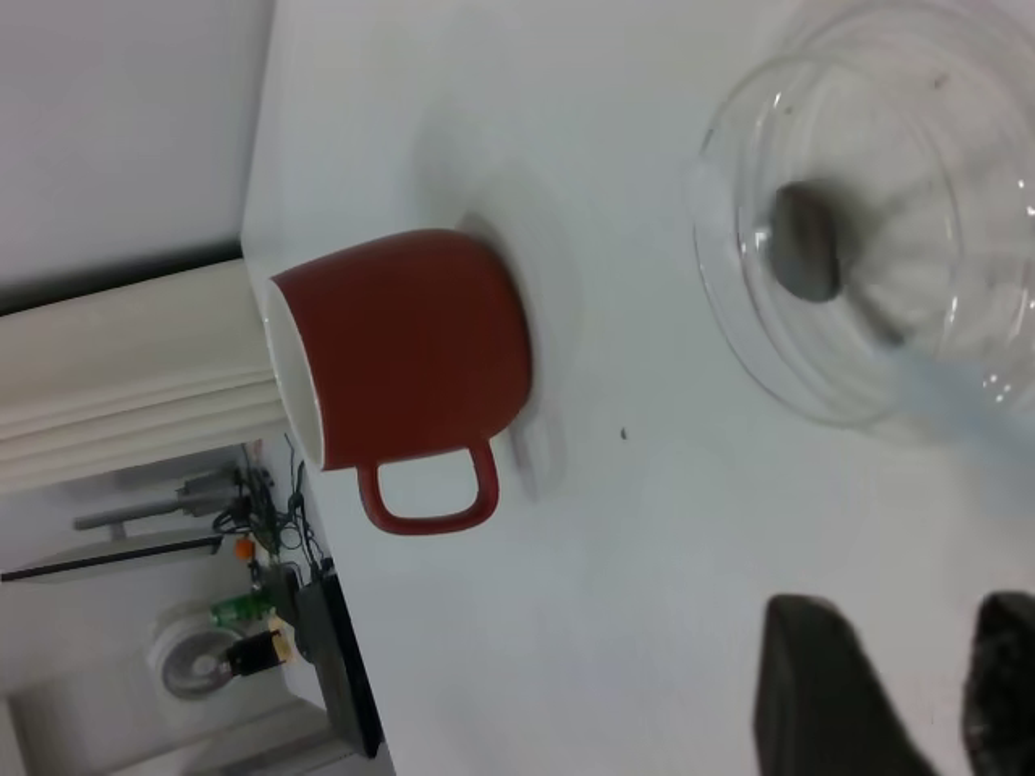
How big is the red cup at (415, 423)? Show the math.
Physical size ≈ 12.1 cm
Edges: (378, 240), (437, 532)
Apparent size = √((437 - 378)² + (532 - 240)²) = 298 px
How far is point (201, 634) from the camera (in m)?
2.625
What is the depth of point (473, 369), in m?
0.373
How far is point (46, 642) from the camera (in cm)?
268.8
